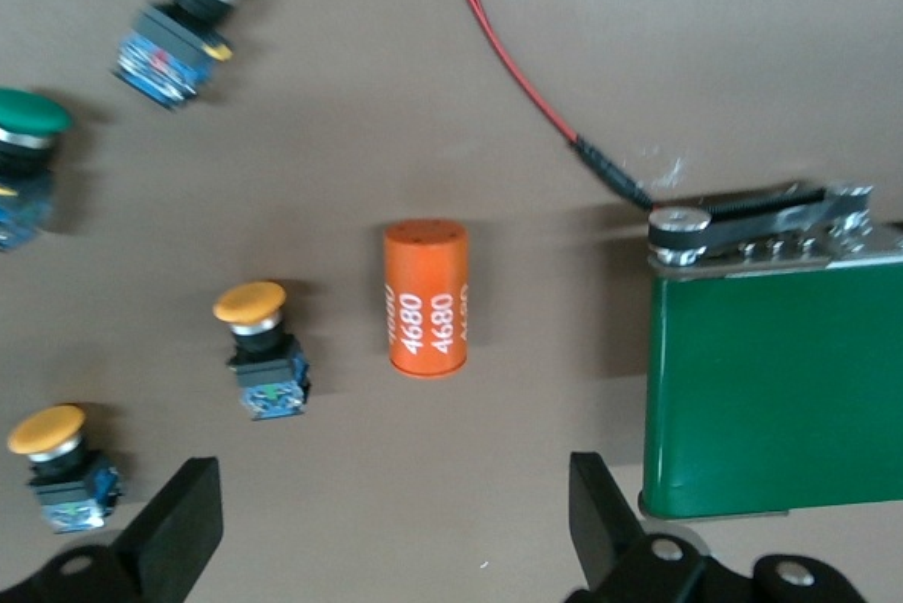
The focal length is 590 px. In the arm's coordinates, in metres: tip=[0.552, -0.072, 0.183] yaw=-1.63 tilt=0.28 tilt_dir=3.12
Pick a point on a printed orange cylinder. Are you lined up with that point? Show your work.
Printed orange cylinder: pixel (426, 251)
Where the gripper would land: (411, 259)
Error right in the picture ~ 0.007 m
Error up in the picture ~ 0.004 m
Picture right, in the arm's axes = (cos(yaw), sin(yaw)) = (cos(-1.63), sin(-1.63)) = (-0.059, -0.998)
Picture up, in the arm's axes = (-sin(yaw), cos(yaw)) = (0.998, -0.059)
Move = error right * picture right + error up * picture up = 0.007 * (-0.059, -0.998) + 0.004 * (0.998, -0.059) = (0.004, -0.007) m
New position = tip + move = (0.552, -0.072) + (0.004, -0.007) = (0.556, -0.079) m
Distance to move = sqrt(0.004**2 + (-0.007)**2) = 0.008 m
Lined up (within 0.02 m)? 0.008 < 0.02, so yes
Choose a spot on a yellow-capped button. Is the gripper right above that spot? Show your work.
Yellow-capped button: pixel (246, 304)
Where the gripper would land: (411, 259)
Error right in the picture ~ -0.094 m
Error up in the picture ~ -0.032 m
Picture right, in the arm's axes = (cos(yaw), sin(yaw)) = (cos(-1.63), sin(-1.63)) = (-0.059, -0.998)
Picture up, in the arm's axes = (-sin(yaw), cos(yaw)) = (0.998, -0.059)
Move = error right * picture right + error up * picture up = -0.094 * (-0.059, -0.998) + (-0.032) * (0.998, -0.059) = (-0.026, 0.096) m
New position = tip + move = (0.552, -0.072) + (-0.026, 0.096) = (0.526, 0.024) m
Distance to move = sqrt((-0.026)**2 + 0.096**2) = 0.099 m
Lined up (within 0.02 m)? 0.099 >= 0.02, so no
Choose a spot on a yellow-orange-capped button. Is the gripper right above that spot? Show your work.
Yellow-orange-capped button: pixel (40, 434)
Where the gripper would land: (411, 259)
Error right in the picture ~ -0.232 m
Error up in the picture ~ -0.115 m
Picture right, in the arm's axes = (cos(yaw), sin(yaw)) = (cos(-1.63), sin(-1.63)) = (-0.059, -0.998)
Picture up, in the arm's axes = (-sin(yaw), cos(yaw)) = (0.998, -0.059)
Move = error right * picture right + error up * picture up = -0.232 * (-0.059, -0.998) + (-0.115) * (0.998, -0.059) = (-0.101, 0.238) m
New position = tip + move = (0.552, -0.072) + (-0.101, 0.238) = (0.451, 0.166) m
Distance to move = sqrt((-0.101)**2 + 0.238**2) = 0.259 m
Lined up (within 0.02 m)? 0.259 >= 0.02, so no
